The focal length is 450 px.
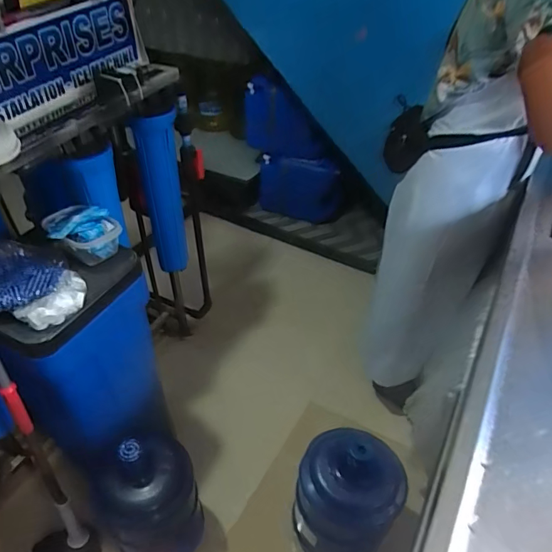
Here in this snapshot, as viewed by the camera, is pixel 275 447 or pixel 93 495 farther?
pixel 275 447

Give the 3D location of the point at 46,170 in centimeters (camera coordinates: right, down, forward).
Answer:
(-47.6, -21.3, 91.5)

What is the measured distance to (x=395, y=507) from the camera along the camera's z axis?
104.7 centimetres

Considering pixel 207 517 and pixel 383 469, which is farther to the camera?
pixel 207 517

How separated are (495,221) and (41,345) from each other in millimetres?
1064

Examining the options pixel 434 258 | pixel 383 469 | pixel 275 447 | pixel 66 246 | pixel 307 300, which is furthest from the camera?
pixel 307 300

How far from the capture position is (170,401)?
161.1 centimetres

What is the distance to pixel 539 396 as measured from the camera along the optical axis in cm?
65.8

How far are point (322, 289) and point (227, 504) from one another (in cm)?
98.5

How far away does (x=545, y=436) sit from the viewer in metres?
0.612

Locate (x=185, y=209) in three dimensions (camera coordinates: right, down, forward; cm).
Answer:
(-51.9, -35.5, 254.3)

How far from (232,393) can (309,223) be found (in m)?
1.124

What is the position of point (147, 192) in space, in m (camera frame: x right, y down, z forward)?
(-0.404, -0.251, 1.396)

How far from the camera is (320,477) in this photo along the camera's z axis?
1.078m

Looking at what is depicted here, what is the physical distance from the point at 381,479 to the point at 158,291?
1.122 metres

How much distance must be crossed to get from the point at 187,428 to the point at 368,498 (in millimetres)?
776

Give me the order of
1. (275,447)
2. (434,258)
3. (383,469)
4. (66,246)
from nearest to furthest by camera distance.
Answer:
(66,246), (383,469), (434,258), (275,447)

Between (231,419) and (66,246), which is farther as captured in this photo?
(231,419)

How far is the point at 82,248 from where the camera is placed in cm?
92.3

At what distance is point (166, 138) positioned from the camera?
1.165 m

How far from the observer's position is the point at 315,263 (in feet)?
7.050

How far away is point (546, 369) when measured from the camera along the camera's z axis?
698 millimetres

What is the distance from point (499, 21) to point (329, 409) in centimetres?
118.9
